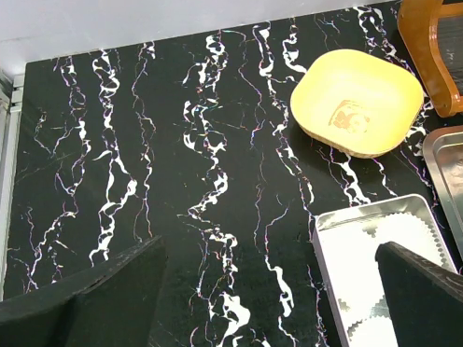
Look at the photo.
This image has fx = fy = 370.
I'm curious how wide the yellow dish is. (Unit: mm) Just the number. 144
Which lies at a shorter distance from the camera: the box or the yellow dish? box
